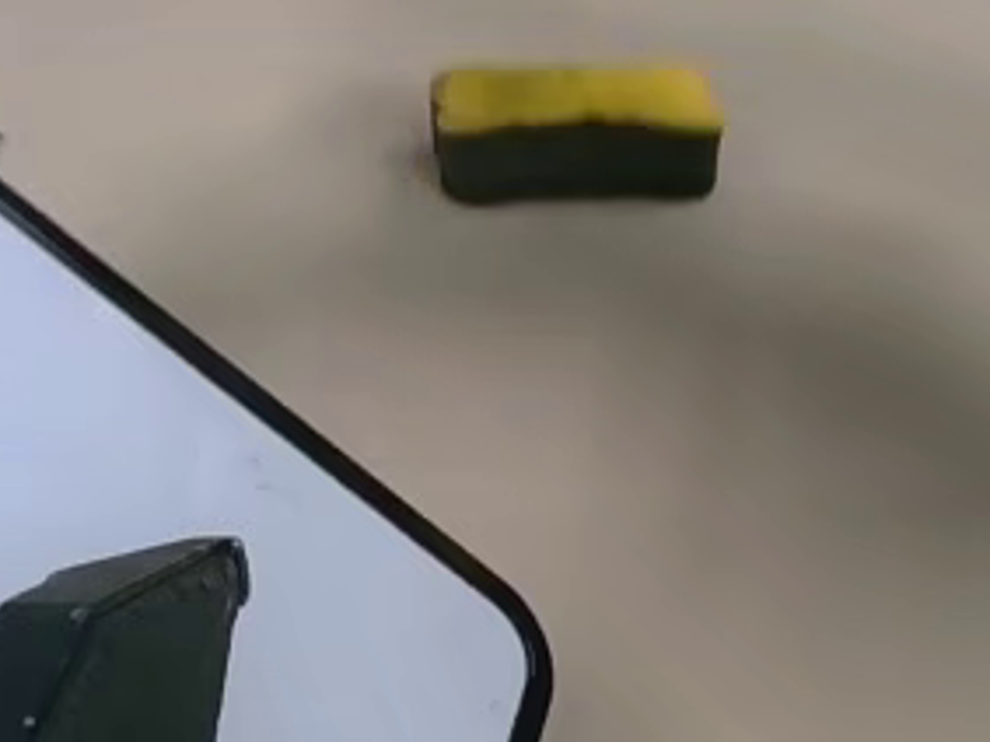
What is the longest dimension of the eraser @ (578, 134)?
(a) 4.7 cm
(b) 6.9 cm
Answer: b
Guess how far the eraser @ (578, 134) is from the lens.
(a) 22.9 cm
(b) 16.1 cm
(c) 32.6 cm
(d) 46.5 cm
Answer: c
